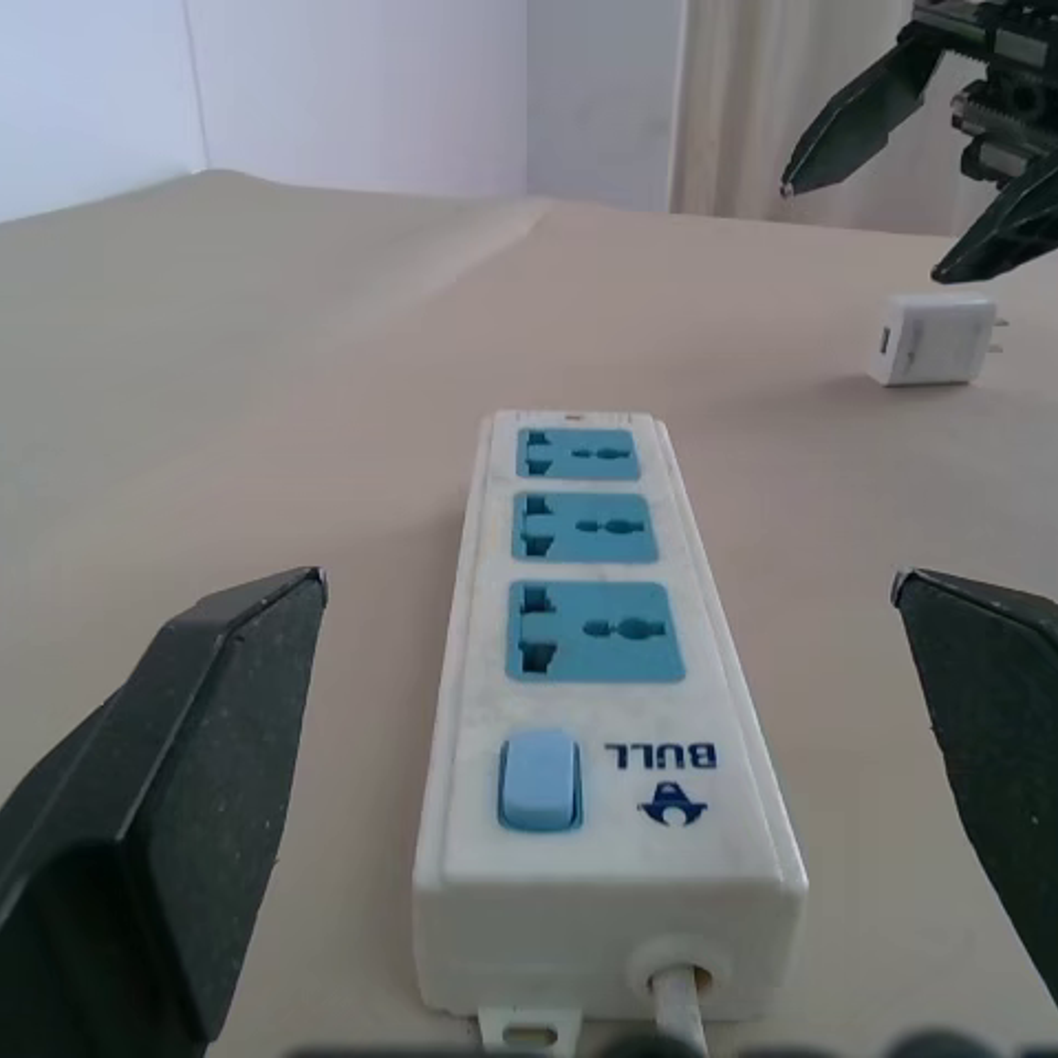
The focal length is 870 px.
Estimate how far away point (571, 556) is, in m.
0.186
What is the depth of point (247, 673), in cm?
7.8
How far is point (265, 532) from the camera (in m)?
0.261
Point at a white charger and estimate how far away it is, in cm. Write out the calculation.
Pixel: (935, 340)
Endpoints: (932, 294), (932, 384)
Apparent span = 384 - 294 = 90 px
Actual span ~ 3.8 cm
Depth = focal length * actual span / apparent span = 870 * 3.8 / 90 = 36.7 cm
